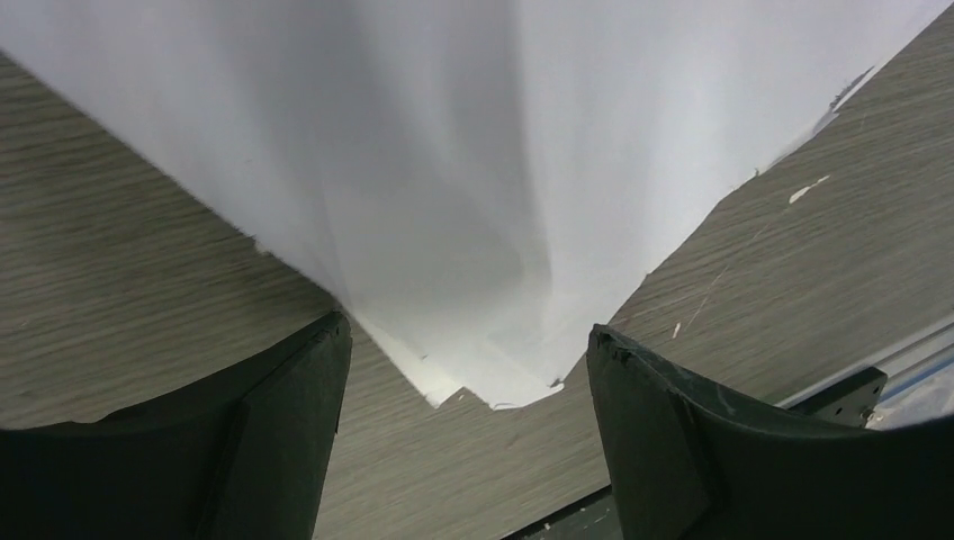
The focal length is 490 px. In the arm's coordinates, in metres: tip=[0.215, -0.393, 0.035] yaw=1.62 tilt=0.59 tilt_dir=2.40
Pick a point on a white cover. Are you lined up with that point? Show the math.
White cover: pixel (471, 152)
Where the gripper would land: (443, 302)
Gap right in the picture ≈ 0.009 m
Gap up in the picture ≈ 0.050 m
Picture right, in the arm's axes = (cos(yaw), sin(yaw)) = (cos(1.62), sin(1.62)) = (-0.049, 0.999)
Picture up, in the arm's axes = (-sin(yaw), cos(yaw)) = (-0.999, -0.049)
Move = gap right × picture right + gap up × picture up = 0.009 × (-0.049, 0.999) + 0.050 × (-0.999, -0.049) = (-0.050, 0.007) m
Goal = tip + move = (0.215, -0.393) + (-0.050, 0.007) = (0.165, -0.386) m
Distance to move = √((-0.050)² + 0.007²) = 0.050 m
Lined up (within 0.02 m)? 0.050 ≥ 0.02, so no
